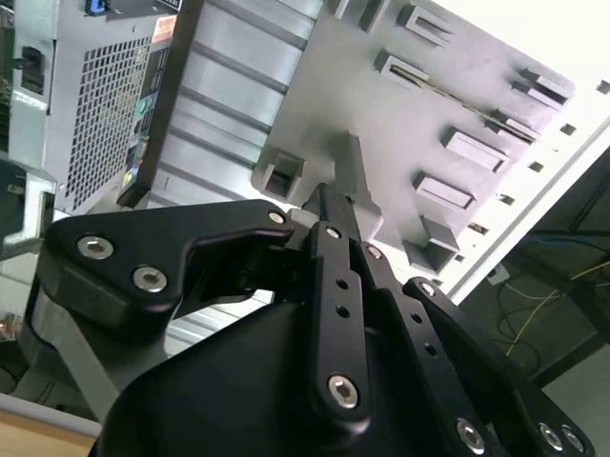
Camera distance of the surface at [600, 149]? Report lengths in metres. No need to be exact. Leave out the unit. 0.34
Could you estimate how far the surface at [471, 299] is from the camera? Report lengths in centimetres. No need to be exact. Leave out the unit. 151
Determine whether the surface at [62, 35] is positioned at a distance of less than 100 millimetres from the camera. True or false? false
